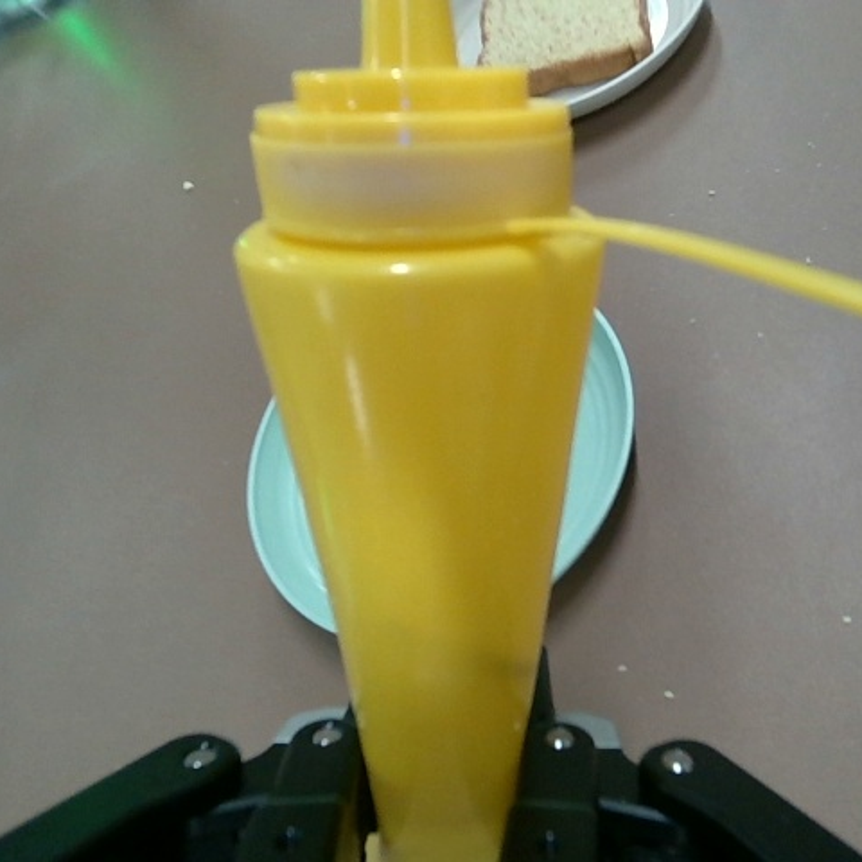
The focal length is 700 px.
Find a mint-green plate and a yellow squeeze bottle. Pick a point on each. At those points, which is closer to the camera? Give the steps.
Mint-green plate: at (604, 431), depth ~ 31.3 cm
Yellow squeeze bottle: at (424, 333), depth ~ 7.4 cm
Compare the depths: 7.4 < 31.3
Answer: yellow squeeze bottle
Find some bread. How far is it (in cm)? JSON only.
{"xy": [571, 43], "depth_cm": 42.9}
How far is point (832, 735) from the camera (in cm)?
24.2
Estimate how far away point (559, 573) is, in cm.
27.4
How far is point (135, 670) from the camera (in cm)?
35.5
